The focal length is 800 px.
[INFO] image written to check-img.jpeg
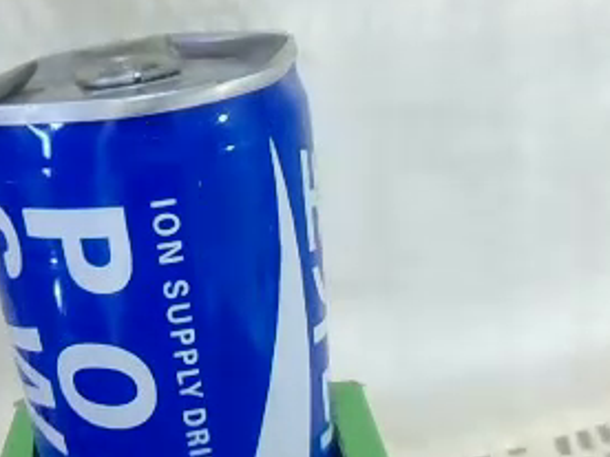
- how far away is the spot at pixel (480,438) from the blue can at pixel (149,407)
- 28.3 cm.
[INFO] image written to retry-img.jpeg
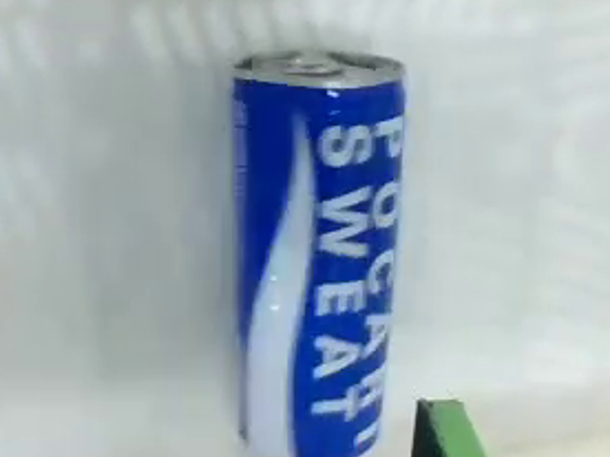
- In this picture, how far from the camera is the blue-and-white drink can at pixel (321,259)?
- 24.3 cm.
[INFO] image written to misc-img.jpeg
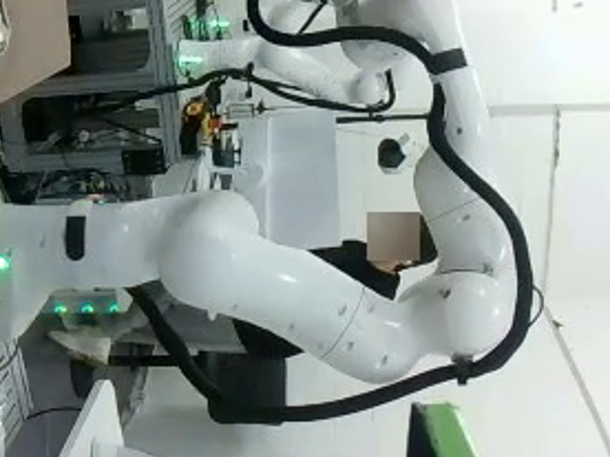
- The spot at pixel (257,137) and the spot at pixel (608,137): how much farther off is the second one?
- 136.7 cm.
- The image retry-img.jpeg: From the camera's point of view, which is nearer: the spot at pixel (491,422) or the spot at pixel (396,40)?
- The spot at pixel (396,40).
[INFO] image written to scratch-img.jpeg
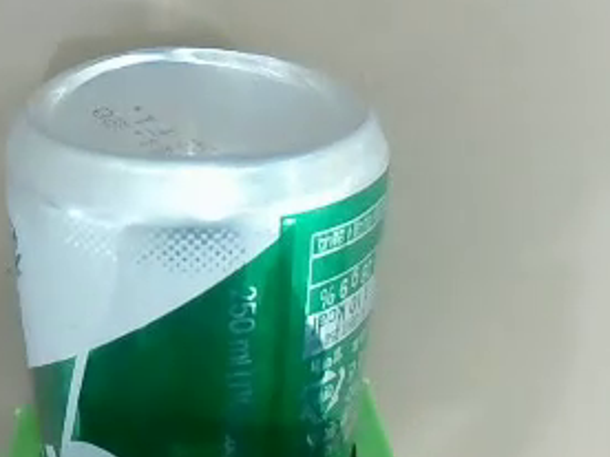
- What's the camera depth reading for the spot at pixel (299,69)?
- 12.0 cm.
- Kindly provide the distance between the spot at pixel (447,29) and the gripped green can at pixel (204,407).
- 7.8 cm.
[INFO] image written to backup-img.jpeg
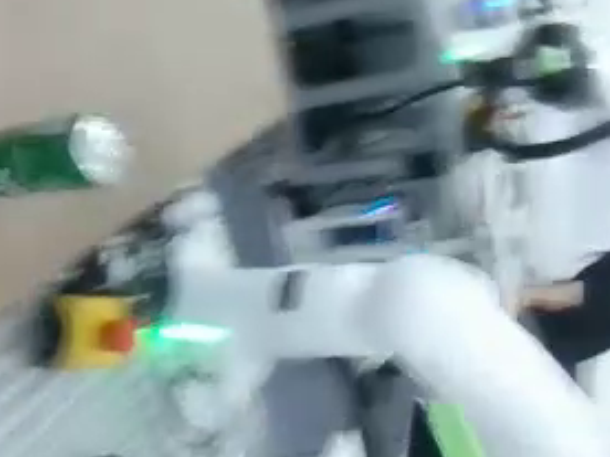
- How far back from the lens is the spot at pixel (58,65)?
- 67.8 cm.
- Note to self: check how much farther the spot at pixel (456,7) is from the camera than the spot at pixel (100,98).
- 202.9 cm.
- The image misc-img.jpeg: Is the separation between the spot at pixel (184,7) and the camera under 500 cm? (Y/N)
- Y.
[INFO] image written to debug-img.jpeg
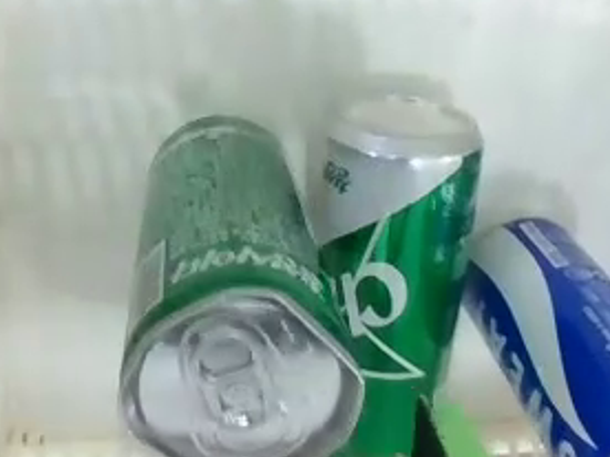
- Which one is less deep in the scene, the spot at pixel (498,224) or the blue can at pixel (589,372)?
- The blue can at pixel (589,372).
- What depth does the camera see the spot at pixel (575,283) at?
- 26.4 cm.
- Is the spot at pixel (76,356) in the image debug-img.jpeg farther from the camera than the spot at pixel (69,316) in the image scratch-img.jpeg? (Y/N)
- Y.
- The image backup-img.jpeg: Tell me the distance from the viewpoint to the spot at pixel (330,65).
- 297.4 cm.
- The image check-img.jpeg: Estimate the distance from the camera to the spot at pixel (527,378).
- 35.9 cm.
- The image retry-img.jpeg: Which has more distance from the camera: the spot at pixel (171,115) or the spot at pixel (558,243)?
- The spot at pixel (558,243).
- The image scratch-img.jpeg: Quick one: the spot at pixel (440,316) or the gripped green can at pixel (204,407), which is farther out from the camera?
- The spot at pixel (440,316).
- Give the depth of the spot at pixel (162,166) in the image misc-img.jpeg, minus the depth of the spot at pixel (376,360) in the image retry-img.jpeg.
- 263.7 cm.
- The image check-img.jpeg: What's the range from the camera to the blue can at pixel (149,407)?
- 10.5 cm.
